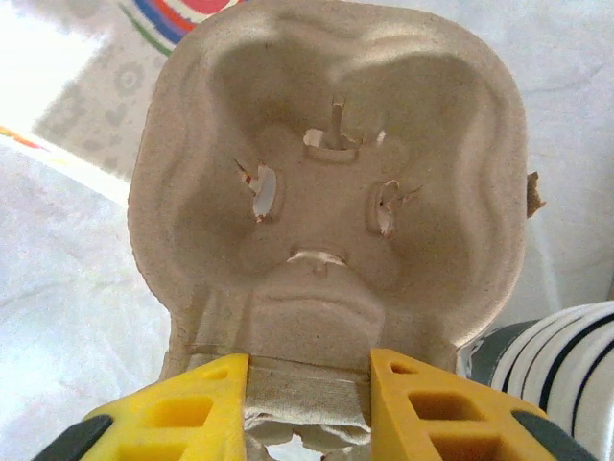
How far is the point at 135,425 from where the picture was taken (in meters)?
0.060

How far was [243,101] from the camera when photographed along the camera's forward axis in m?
0.124

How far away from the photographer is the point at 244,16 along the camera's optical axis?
11.0 centimetres

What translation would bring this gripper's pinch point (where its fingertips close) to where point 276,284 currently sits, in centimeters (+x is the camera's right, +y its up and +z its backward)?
(-0.8, 2.2, -0.4)

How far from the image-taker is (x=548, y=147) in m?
0.274

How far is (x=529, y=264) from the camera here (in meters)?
0.260

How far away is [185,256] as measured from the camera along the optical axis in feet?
0.325

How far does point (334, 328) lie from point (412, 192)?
60mm

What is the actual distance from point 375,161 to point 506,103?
0.050 meters

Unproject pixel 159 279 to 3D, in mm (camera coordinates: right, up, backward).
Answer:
(-36, -12, -94)

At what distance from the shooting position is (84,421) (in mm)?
62

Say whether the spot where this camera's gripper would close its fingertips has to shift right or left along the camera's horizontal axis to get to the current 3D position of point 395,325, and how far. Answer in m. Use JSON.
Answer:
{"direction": "right", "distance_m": 0.021}

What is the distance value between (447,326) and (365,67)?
3.14 inches

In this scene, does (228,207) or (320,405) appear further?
(228,207)

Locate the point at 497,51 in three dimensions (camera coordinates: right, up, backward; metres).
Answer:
(0.155, 0.144, -0.298)

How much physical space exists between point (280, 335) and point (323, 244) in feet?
0.179

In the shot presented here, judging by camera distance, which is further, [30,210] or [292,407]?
[30,210]

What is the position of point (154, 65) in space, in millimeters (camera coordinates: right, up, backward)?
(-138, 155, -351)

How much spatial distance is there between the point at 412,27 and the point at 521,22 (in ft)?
0.864

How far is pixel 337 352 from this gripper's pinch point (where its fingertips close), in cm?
1.1

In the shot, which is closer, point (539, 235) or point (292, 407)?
point (292, 407)

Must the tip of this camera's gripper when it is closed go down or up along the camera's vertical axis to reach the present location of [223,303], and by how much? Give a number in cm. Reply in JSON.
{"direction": "up", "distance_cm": 1.7}

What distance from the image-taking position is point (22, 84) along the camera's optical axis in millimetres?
374

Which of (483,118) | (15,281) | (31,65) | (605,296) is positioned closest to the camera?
(483,118)

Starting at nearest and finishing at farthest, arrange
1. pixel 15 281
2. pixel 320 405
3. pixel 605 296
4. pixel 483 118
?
pixel 320 405, pixel 483 118, pixel 605 296, pixel 15 281

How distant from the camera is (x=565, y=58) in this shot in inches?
11.32
